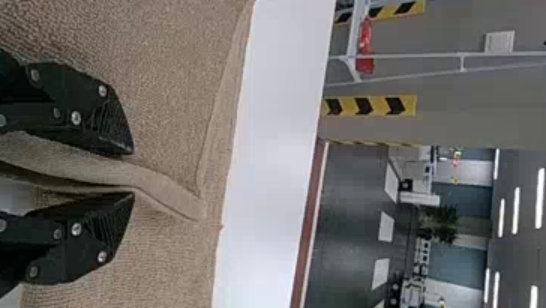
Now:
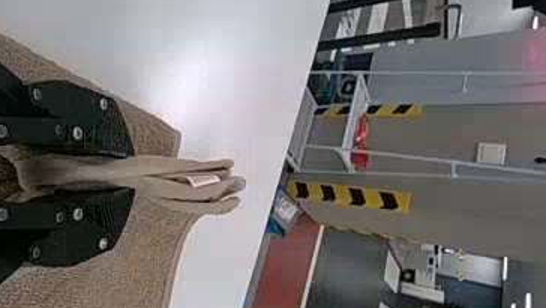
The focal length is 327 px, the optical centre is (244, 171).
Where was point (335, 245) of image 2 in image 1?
[339, 162]
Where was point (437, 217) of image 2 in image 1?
[443, 115]
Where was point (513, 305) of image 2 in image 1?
[502, 200]
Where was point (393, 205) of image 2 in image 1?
[400, 109]
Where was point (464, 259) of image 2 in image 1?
[457, 164]
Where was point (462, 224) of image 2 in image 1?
[468, 119]
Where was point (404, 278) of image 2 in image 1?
[402, 188]
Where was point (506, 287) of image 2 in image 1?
[496, 186]
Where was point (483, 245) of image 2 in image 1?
[486, 139]
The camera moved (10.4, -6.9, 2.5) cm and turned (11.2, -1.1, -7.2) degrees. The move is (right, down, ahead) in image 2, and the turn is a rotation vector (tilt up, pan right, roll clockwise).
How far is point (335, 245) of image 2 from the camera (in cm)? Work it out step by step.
Match in image 1: (339, 162)
Lens distortion: small
With the camera's turn undone = (339, 162) rotated by (-11.2, 1.1, 7.2) degrees = (344, 239)
Parallax in x = 344 − 335 = 9 px, too small to triangulate
Estimated depth ≈ 345.1 cm
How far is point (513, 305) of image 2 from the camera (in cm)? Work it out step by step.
Match in image 1: (502, 200)
Lens distortion: small
With the camera's turn undone = (502, 200) rotated by (-11.2, 1.1, 7.2) degrees = (515, 303)
Parallax in x = 515 − 513 = 2 px, too small to triangulate
Estimated depth ≈ 861.6 cm
